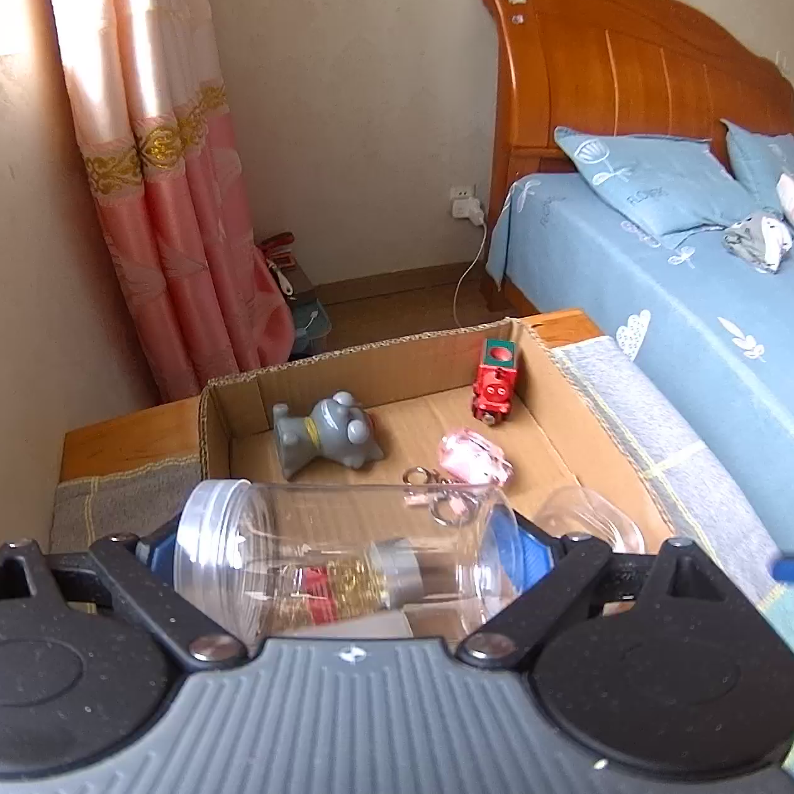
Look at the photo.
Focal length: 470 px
**Question:** A crop window is centered on the grey toy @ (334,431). To re-center it on the red toy train, which way should it slide, right or left?
A: left B: right
**Answer:** B

**Question:** If the arm was aimed at the grey toy but stopped at the red toy train, on which side of its target did it miss, right or left?
A: left B: right
**Answer:** B

